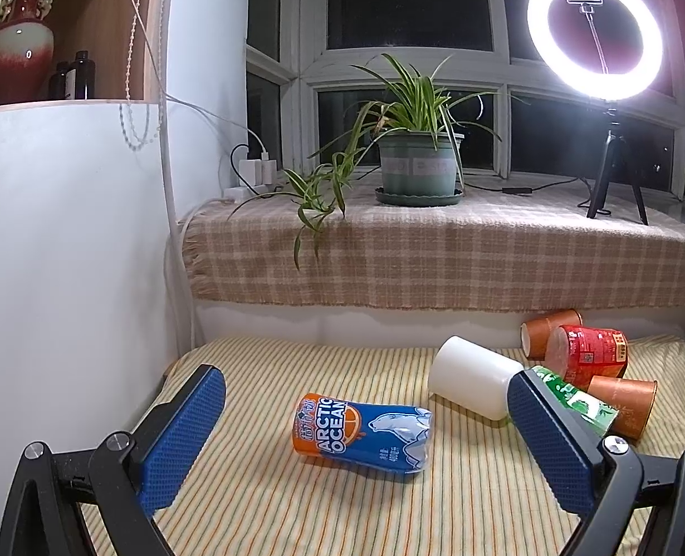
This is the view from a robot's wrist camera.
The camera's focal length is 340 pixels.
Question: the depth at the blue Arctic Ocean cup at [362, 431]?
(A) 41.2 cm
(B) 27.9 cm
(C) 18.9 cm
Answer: (B)

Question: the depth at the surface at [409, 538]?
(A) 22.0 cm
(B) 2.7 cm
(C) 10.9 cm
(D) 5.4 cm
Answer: (A)

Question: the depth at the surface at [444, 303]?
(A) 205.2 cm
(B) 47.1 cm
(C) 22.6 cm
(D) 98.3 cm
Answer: (B)

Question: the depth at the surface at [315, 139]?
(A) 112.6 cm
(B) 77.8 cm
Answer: (A)

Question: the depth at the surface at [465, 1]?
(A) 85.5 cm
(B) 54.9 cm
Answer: (A)

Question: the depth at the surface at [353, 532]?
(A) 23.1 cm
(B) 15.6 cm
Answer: (A)

